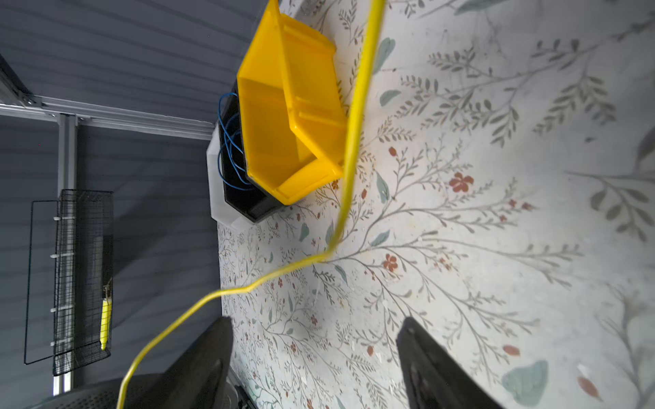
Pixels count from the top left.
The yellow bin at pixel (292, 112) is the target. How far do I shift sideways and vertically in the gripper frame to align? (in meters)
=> Move the gripper 0.019m left and 0.060m up.
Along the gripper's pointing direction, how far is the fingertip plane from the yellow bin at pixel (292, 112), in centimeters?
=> Approximately 15.4cm.
